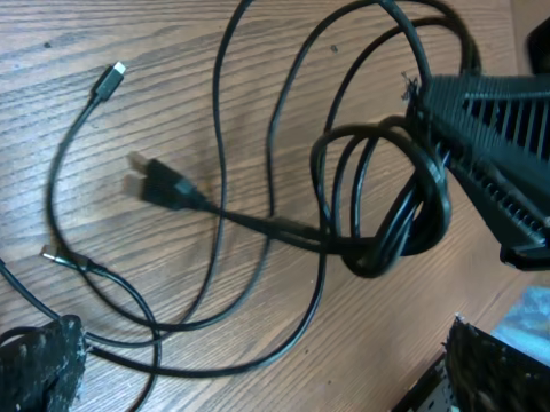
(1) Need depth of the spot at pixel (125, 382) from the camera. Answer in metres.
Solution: Depth: 0.275 m.
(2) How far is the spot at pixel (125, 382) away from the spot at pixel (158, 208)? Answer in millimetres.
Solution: Estimated: 132 mm.
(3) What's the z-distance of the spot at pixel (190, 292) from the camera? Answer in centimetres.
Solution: That's 30.6 cm.
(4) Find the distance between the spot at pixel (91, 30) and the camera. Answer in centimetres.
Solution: 25.6 cm or so.
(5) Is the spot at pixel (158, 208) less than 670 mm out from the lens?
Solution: Yes.
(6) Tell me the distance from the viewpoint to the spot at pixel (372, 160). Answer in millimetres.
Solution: Its depth is about 447 mm.
